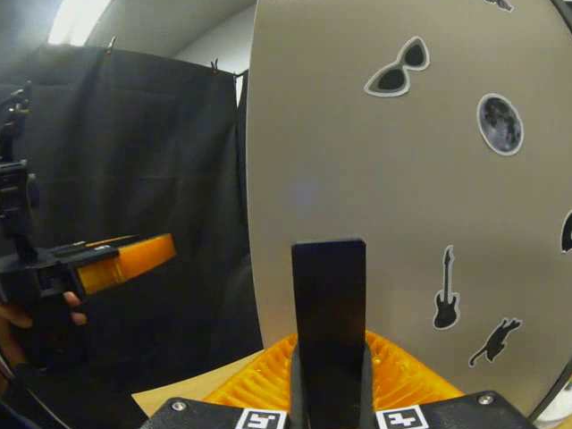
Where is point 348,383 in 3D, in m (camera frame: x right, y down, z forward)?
(0.027, 0.095, 0.116)

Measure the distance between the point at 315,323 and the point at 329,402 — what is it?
2.03 inches

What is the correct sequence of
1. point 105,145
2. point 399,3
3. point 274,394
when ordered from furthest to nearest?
point 105,145 > point 399,3 > point 274,394

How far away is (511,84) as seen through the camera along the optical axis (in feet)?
0.373

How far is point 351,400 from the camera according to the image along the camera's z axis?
11.3 cm

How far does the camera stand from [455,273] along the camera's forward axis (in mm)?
152

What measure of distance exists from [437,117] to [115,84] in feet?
3.620

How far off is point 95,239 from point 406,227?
1.071 metres

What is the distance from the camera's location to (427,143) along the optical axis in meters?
0.147

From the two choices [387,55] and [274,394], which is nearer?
[274,394]

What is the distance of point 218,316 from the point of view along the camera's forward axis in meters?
1.175

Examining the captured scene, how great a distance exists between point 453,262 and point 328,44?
182mm

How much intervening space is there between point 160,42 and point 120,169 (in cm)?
184.9

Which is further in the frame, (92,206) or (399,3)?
(92,206)

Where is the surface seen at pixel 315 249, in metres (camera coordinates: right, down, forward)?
(0.013, 0.018, 0.125)

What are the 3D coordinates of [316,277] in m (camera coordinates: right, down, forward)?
(0.013, 0.032, 0.125)

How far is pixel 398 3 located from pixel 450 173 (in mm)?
139

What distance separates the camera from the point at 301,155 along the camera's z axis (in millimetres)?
181

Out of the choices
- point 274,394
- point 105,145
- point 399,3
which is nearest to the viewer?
point 274,394

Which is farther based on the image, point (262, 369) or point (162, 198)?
point (162, 198)

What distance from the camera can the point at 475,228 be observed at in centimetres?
14.3

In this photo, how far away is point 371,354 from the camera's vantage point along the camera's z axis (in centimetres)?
11.9

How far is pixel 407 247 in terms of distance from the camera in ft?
0.534
